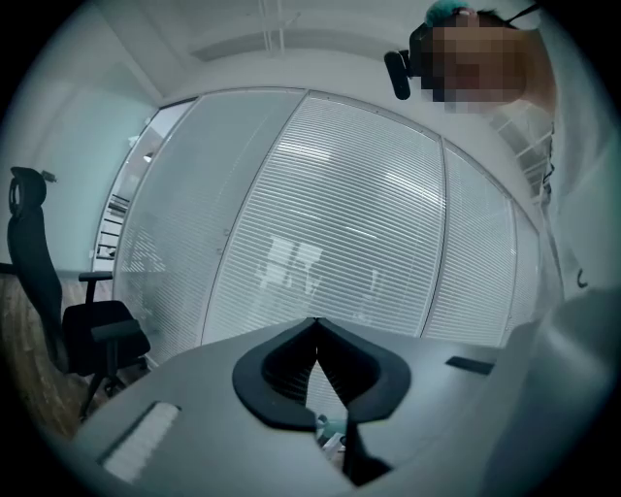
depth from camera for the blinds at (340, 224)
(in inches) Roughly 27.1 in.
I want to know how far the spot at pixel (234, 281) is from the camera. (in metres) Roughly 0.660 m.
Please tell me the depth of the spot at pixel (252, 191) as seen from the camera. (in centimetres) Roughly 71.2 cm.
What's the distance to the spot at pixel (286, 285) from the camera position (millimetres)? Roughly 655 mm.
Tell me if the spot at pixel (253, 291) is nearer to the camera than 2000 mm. Yep.
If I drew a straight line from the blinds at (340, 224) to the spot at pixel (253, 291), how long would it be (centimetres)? Roughly 52.3 cm.
